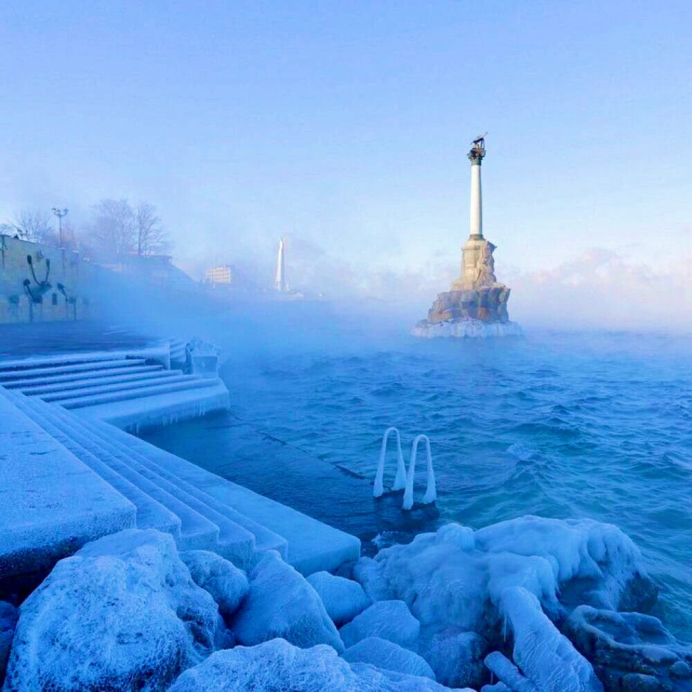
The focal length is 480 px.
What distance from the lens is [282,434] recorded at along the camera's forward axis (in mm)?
10766

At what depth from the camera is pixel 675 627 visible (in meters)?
4.18

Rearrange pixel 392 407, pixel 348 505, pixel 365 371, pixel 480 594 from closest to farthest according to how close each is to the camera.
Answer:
pixel 480 594, pixel 348 505, pixel 392 407, pixel 365 371

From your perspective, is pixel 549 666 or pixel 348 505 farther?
pixel 348 505

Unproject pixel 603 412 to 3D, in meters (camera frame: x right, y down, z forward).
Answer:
(7.86, 2.04, 14.74)

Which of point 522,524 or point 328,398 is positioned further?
point 328,398

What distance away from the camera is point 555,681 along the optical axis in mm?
2607

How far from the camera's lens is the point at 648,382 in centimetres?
2219

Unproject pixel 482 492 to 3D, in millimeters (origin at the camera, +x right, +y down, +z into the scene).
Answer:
(2155, 2308, 7625)

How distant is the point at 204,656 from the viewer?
7.04 ft

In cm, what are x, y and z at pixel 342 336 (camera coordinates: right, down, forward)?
(-37, -110, 5703)

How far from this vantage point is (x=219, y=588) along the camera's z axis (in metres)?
2.79

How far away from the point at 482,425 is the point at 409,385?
7184 millimetres

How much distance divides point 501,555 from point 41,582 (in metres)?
3.26

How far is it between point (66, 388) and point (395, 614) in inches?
342

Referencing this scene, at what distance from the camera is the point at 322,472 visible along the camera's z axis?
26.0 ft

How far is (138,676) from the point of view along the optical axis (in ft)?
5.99

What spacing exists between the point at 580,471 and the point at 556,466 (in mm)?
417

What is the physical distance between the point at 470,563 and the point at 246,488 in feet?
10.5

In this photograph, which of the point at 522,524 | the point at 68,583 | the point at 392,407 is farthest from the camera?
the point at 392,407

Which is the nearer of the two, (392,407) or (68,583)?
(68,583)

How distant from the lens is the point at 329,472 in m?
8.00

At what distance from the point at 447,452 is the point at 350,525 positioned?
4.39 meters
